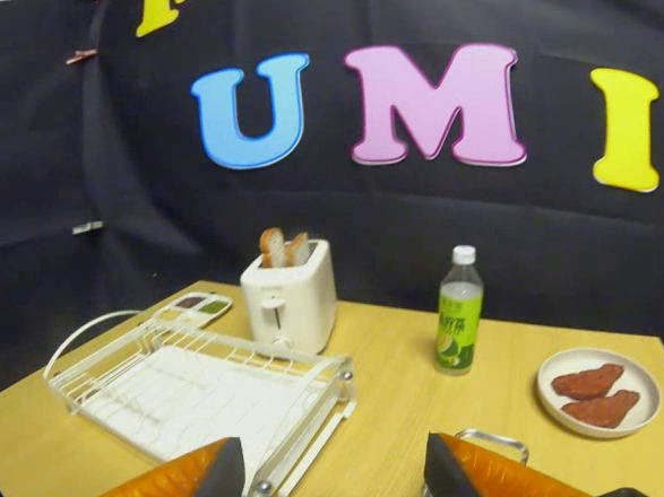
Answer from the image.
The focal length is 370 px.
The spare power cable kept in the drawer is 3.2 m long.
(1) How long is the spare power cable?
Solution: The spare power cable is 3.2 m long.
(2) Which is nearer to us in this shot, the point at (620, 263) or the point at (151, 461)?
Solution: point at (151, 461)
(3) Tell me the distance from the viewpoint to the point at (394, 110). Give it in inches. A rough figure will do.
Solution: 27
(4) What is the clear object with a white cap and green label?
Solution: It is a drink bottle.
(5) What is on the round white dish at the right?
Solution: Two reddish-brown pieces that look like meat are on the round white dish.
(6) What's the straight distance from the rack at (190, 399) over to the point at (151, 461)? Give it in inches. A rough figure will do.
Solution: 6
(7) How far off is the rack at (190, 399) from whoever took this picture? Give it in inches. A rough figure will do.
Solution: 19
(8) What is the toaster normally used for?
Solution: Toasting bread
